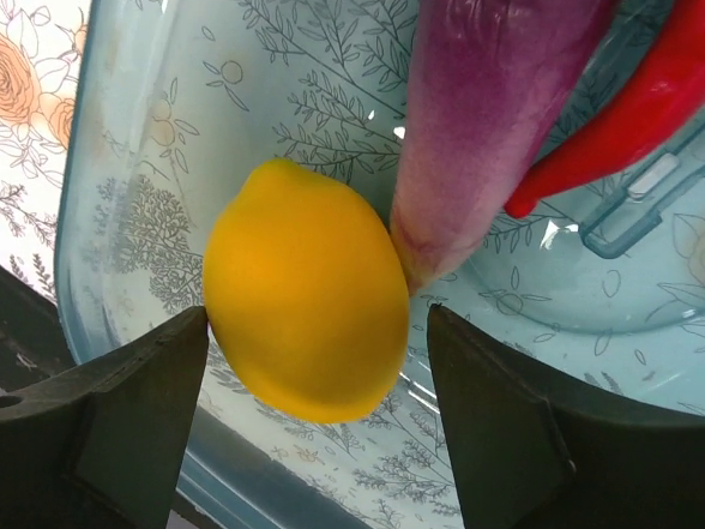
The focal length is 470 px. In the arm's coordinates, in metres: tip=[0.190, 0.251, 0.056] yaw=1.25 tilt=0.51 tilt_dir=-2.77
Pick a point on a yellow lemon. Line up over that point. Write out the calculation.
Yellow lemon: at (306, 298)
Spot straight below the gripper: (317, 316)
Gap right in the picture ≈ 0.003 m
Gap up in the picture ≈ 0.018 m
Picture right, in the arm's axes = (cos(yaw), sin(yaw)) = (cos(1.25), sin(1.25)) = (0.315, 0.949)
Picture up, in the arm's axes = (-sin(yaw), cos(yaw)) = (-0.949, 0.315)
Move = gap right * picture right + gap up * picture up = 0.003 * (0.315, 0.949) + 0.018 * (-0.949, 0.315) = (-0.016, 0.009) m
Goal = tip + move = (0.190, 0.251) + (-0.016, 0.009) = (0.174, 0.260) m
Length of the move = sqrt((-0.016)^2 + 0.009^2) = 0.018 m
Lined up before the move (within 0.02 m)? 0.018 < 0.02, so yes
